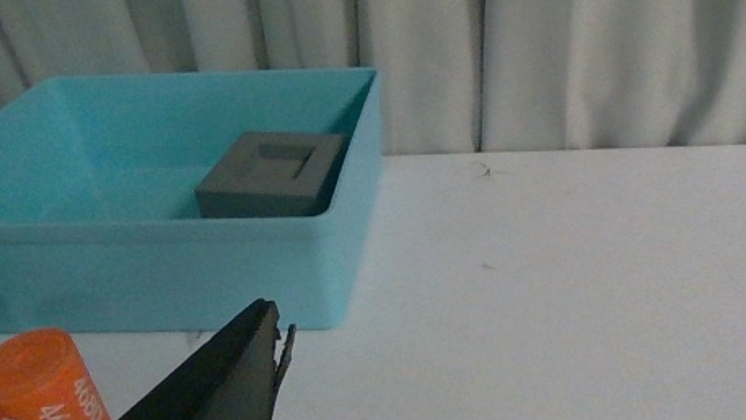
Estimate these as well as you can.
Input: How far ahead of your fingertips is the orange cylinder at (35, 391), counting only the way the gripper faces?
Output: 14.2 centimetres.
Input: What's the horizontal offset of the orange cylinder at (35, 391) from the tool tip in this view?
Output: Left by 22.0 centimetres.
